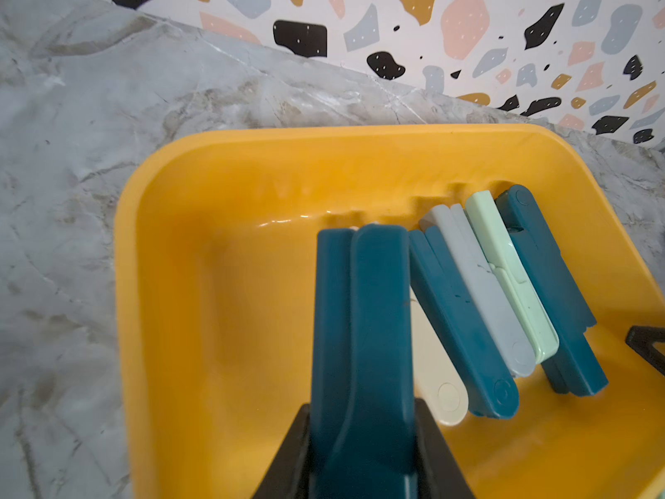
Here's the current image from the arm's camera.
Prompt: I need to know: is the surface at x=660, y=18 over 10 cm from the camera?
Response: Yep

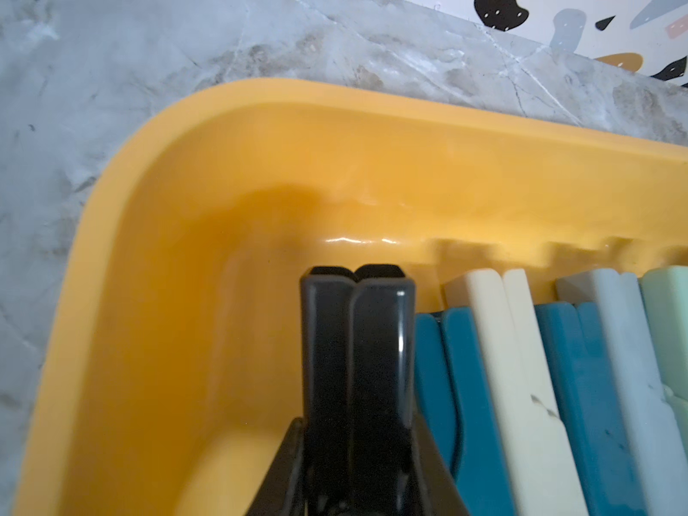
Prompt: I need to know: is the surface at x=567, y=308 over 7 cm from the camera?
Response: Yep

